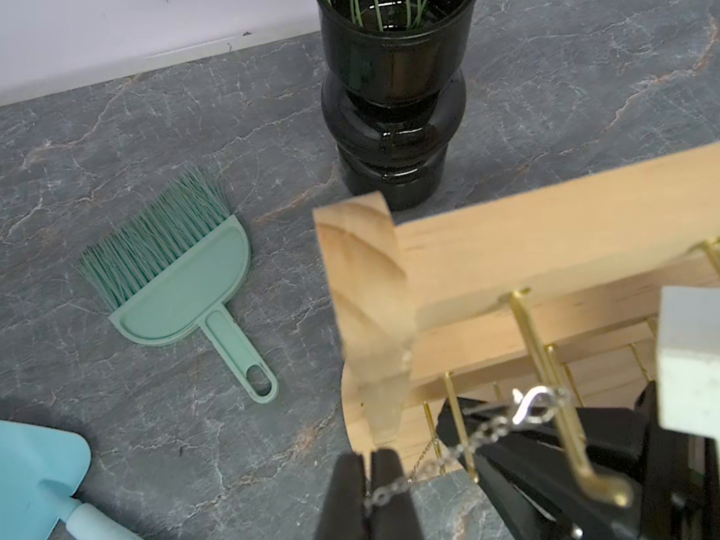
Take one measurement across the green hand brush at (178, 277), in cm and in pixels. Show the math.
Real size ≈ 17.7 cm
Opposite edges: (140, 213), (250, 396)
Size in pixels = √((250 − 140)² + (396 − 213)²) = 214 px
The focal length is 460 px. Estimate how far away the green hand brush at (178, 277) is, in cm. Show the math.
Depth = focal length × real size ÷ size in pixels = 460 × 17.7 ÷ 214 = 38.0 cm
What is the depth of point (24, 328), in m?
0.37
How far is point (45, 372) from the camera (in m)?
0.35
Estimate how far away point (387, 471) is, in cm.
8.6
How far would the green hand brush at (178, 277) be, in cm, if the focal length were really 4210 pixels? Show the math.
Depth = focal length × real size ÷ size in pixels = 4210 × 17.7 ÷ 214 = 348.2 cm
